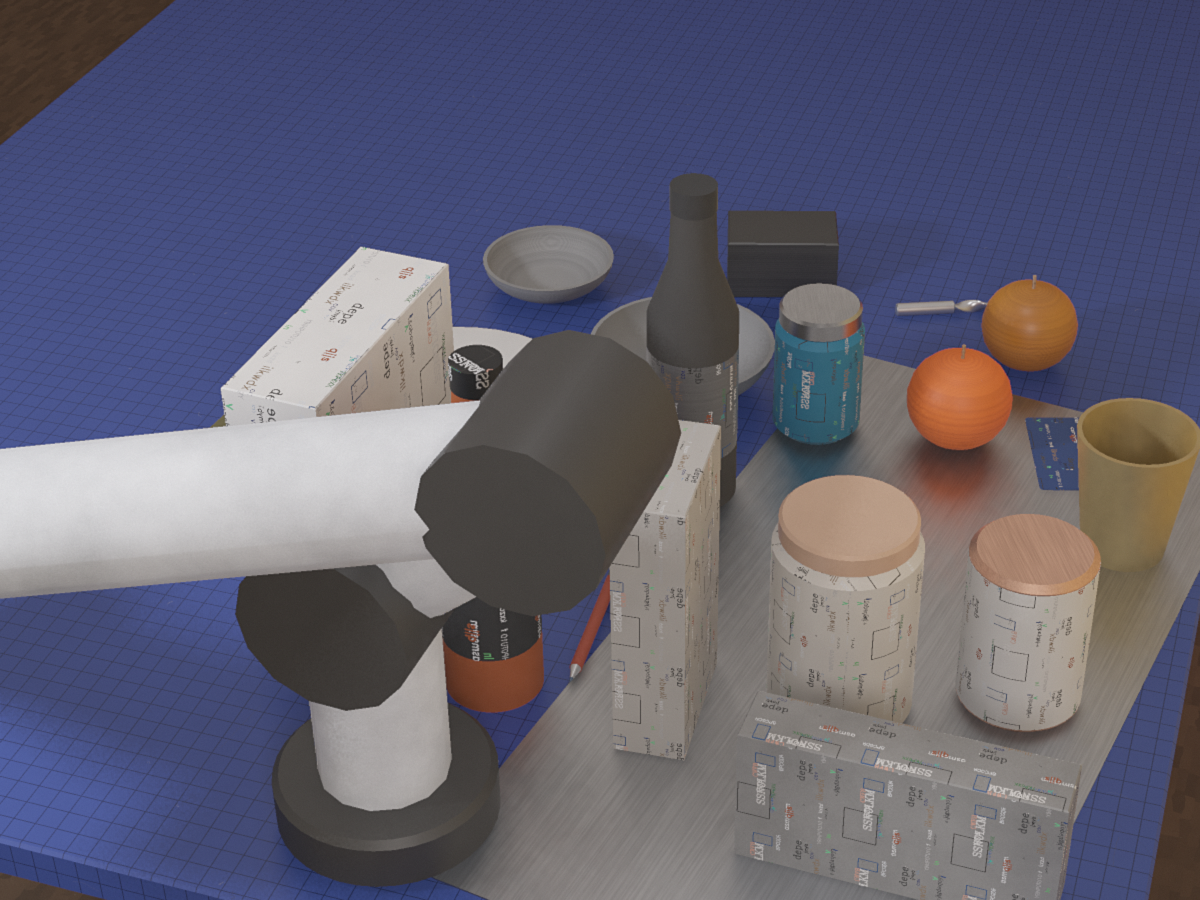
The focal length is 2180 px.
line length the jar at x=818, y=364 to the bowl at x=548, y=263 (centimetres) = 33
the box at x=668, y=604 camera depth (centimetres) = 119
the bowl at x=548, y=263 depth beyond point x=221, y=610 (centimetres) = 34
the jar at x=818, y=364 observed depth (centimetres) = 147
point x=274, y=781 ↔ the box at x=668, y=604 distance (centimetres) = 24
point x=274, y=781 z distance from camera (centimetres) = 120
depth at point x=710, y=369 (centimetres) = 139
